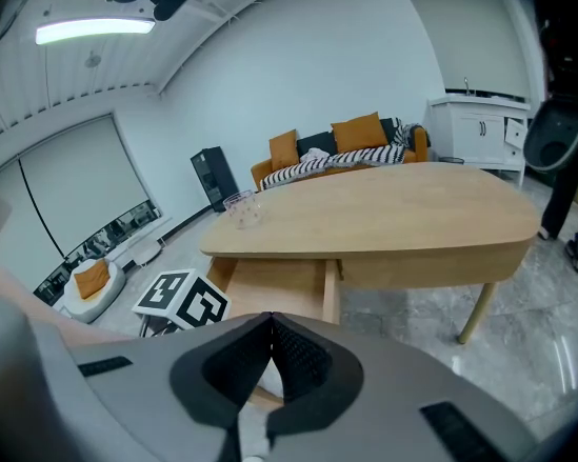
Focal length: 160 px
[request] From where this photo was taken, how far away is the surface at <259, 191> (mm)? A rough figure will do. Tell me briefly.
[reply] Close to 1751 mm.
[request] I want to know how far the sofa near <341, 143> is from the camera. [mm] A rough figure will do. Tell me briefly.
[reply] The sofa near <341, 143> sits about 1507 mm away.
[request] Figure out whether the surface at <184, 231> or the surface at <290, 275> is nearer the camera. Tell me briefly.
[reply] Pretty sure it's the surface at <290, 275>.
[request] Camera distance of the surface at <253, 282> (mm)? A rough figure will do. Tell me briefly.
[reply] It's 394 mm away.
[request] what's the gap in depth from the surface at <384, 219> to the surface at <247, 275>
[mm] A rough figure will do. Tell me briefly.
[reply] It's 144 mm deeper.
